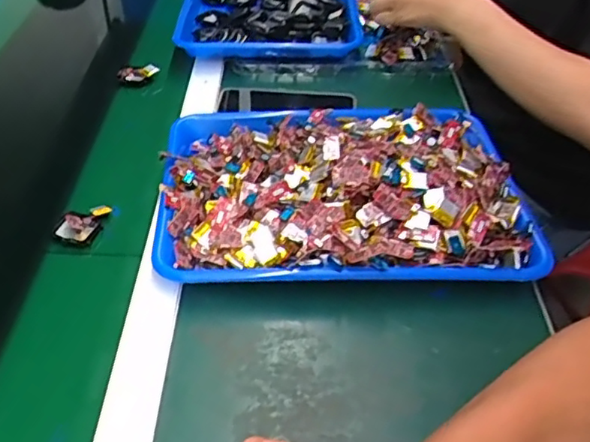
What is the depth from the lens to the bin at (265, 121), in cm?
56.9
